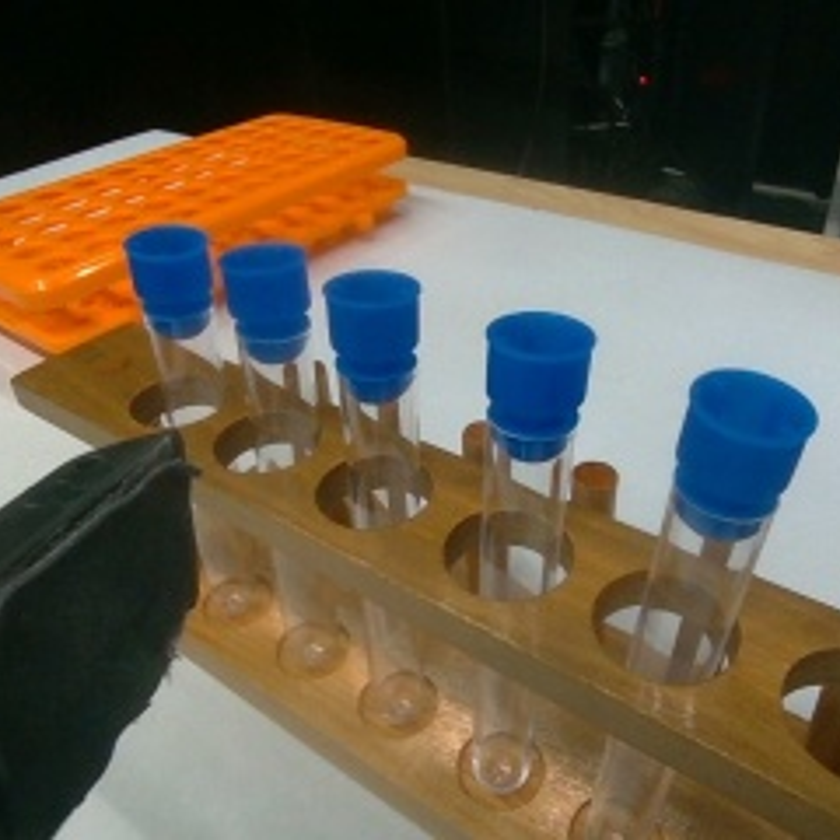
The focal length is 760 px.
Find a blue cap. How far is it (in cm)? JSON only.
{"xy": [540, 341], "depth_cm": 11.6}
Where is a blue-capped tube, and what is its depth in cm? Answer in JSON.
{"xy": [750, 418], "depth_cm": 9.3}
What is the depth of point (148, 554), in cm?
7.4
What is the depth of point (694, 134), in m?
1.935
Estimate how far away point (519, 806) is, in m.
0.161
